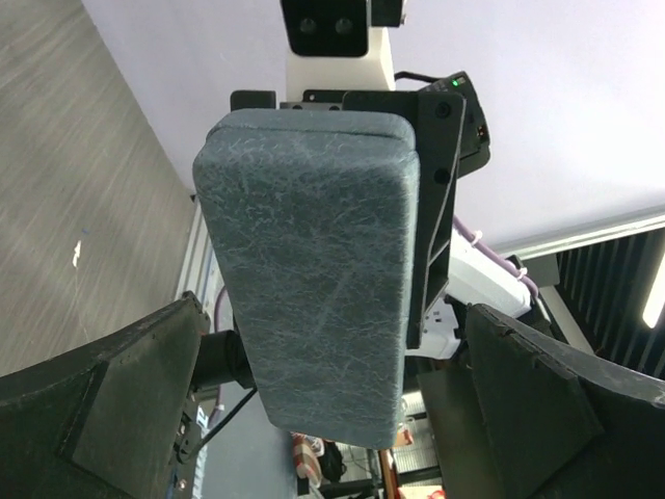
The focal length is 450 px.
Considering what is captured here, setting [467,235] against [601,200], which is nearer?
[467,235]

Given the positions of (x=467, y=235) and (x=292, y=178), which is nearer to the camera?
(x=292, y=178)

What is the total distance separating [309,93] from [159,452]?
191mm

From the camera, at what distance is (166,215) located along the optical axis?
611 mm

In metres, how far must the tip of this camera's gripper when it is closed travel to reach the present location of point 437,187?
0.091

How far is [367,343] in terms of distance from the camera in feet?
0.450

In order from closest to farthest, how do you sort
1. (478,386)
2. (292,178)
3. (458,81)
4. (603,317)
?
(292,178)
(478,386)
(458,81)
(603,317)

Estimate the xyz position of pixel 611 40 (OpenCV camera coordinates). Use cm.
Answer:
(40.0, -30.0, 63.3)

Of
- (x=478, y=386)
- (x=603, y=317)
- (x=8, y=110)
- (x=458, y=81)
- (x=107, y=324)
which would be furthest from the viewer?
(x=603, y=317)

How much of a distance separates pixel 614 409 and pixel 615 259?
390.0 cm

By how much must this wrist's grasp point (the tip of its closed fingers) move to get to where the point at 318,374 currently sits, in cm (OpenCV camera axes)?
(-0.4, 2.3, 0.0)

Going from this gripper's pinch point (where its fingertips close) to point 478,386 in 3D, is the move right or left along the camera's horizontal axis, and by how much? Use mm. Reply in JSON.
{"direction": "right", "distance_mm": 44}

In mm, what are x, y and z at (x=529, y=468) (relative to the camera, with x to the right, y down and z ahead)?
(44, 48, 97)

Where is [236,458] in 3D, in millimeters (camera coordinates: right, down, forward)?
(-136, 296, 632)

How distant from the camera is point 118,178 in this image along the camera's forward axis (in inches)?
20.24

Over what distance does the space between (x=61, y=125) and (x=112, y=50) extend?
20.2 centimetres

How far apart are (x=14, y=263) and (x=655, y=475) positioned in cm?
39.5

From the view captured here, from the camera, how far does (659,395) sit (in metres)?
0.067

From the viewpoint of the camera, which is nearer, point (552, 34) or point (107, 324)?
point (107, 324)

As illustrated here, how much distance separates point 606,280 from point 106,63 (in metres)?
3.961

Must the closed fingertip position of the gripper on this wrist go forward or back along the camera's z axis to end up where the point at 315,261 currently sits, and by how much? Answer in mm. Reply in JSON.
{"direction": "back", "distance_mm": 33}

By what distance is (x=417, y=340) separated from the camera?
0.183 meters

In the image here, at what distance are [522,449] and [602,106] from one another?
765mm

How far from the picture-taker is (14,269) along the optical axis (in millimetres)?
335

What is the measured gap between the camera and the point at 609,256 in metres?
3.403

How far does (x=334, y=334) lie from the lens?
13.6cm

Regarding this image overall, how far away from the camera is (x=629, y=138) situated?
2.447ft
